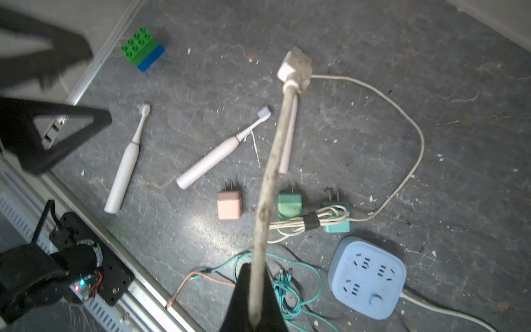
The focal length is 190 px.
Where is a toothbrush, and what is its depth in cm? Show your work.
Location: (227, 147)
Opposite edges: (179, 186), (270, 111)
Span in pixels = √((270 − 179)² + (186 − 111)²) = 118 px
Actual span ≈ 20.8 cm
Depth = focal length × actual span ÷ span in pixels = 190 × 20.8 ÷ 118 = 33.5 cm
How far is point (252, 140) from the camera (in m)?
0.353
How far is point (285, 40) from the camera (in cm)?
35.2
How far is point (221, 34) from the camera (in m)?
0.368
